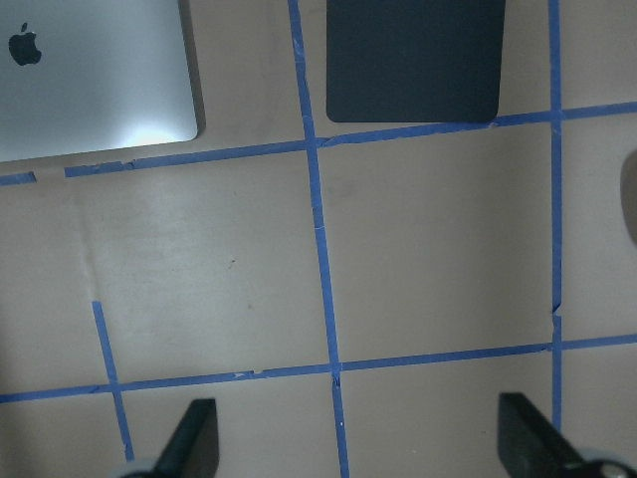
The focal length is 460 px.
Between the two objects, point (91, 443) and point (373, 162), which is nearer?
point (373, 162)

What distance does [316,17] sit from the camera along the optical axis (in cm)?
43.2

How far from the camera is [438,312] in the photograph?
0.488m

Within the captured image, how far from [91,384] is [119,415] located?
48mm

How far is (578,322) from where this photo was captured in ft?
1.599

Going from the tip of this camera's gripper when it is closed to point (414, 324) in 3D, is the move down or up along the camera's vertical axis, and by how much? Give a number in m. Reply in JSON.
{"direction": "down", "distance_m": 0.034}

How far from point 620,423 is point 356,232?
0.369 metres

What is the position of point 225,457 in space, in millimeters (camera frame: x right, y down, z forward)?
(-114, 255, 528)

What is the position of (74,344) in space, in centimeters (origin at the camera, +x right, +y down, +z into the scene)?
(-27.4, 11.8, 50.2)

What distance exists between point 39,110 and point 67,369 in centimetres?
27.9

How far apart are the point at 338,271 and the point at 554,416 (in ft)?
0.963

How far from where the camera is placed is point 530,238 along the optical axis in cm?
47.0

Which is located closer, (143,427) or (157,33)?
(157,33)

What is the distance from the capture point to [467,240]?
47.2 centimetres

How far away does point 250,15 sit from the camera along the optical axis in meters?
0.432

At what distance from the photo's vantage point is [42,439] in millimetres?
527

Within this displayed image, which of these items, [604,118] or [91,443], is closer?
[604,118]

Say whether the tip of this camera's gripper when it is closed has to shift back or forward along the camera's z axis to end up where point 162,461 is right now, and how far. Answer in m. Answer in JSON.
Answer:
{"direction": "back", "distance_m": 0.049}

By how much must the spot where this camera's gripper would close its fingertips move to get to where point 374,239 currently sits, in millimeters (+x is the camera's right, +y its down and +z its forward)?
(41, -56, 314)

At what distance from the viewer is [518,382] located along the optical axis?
50.3 cm

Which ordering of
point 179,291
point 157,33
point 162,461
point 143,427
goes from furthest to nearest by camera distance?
point 143,427
point 179,291
point 157,33
point 162,461

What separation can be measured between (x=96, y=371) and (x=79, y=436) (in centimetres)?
8.7

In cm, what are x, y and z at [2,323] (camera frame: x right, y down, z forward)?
(-35.1, 9.5, 49.9)

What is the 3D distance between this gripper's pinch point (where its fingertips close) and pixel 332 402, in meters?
0.374

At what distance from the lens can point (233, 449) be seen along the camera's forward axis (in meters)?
0.525

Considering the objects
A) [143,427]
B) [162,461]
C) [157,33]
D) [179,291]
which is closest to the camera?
[162,461]

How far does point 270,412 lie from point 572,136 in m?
0.429
